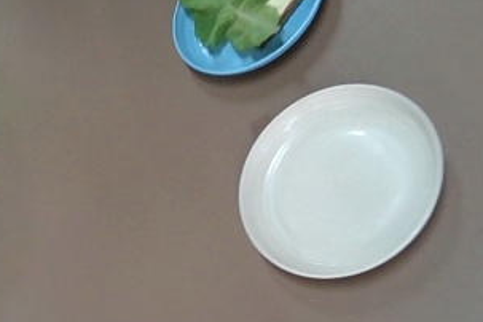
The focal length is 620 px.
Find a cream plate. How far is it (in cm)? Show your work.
Location: (341, 177)
Edge pixels: (241, 181), (440, 181)
Size in the image = 440 - 241 = 199 px
Actual size: about 19.7 cm
Distance from the camera = focal length * actual size / size in the image = 620 * 19.7 / 199 = 61.4 cm
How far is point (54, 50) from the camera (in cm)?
94.1
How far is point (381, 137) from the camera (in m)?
0.597
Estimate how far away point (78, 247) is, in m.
0.791
